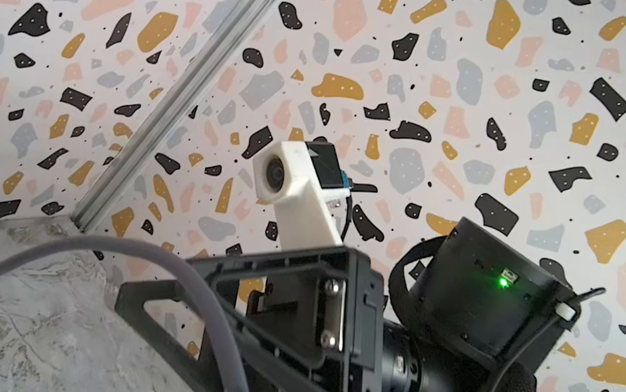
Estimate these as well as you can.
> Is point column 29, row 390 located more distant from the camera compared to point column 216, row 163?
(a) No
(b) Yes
a
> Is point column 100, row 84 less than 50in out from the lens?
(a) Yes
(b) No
a
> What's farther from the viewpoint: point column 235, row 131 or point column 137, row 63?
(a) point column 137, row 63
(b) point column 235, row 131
b
